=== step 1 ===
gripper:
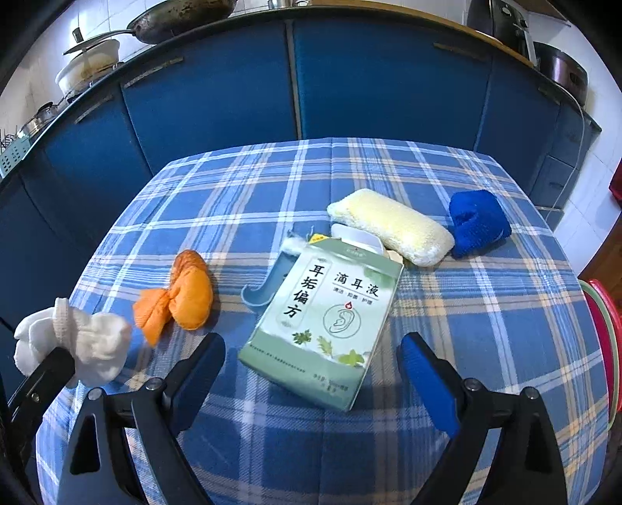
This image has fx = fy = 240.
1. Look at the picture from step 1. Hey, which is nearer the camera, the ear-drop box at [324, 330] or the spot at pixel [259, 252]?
ear-drop box at [324, 330]
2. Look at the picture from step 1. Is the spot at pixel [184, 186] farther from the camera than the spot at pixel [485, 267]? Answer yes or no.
Yes
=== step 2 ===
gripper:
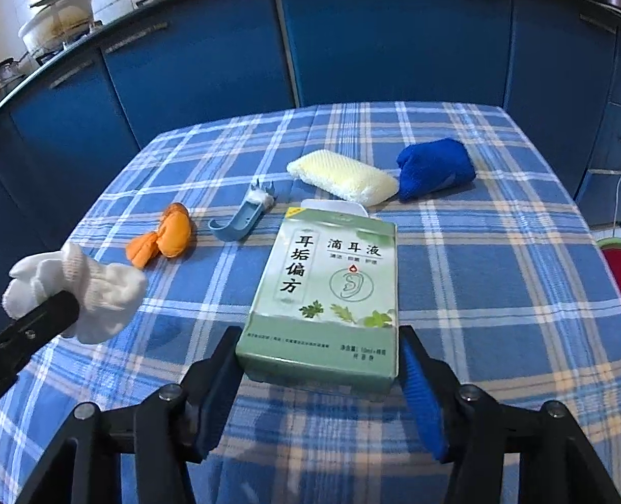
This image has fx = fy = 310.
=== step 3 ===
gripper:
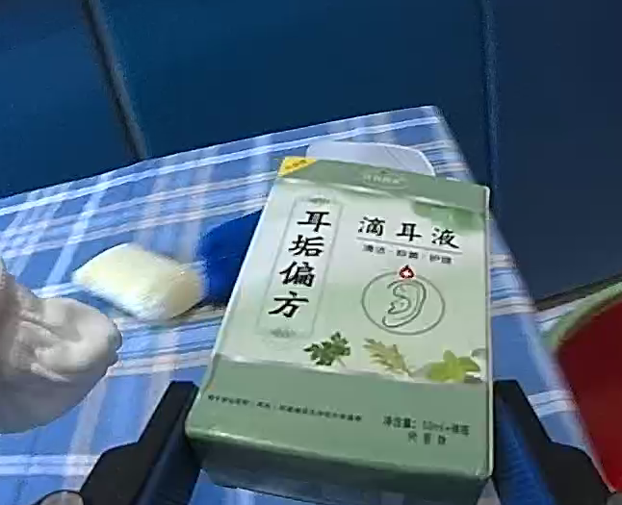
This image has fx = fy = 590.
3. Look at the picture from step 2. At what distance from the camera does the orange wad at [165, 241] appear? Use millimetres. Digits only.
229
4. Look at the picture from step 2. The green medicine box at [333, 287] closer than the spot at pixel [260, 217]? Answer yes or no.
Yes
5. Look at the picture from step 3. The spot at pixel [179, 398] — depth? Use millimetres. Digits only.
110
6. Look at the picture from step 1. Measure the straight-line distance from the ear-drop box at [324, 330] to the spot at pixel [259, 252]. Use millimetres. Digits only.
92
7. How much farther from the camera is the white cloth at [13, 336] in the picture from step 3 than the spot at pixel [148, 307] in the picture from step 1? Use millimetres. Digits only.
34
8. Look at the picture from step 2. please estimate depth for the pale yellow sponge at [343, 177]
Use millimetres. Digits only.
242
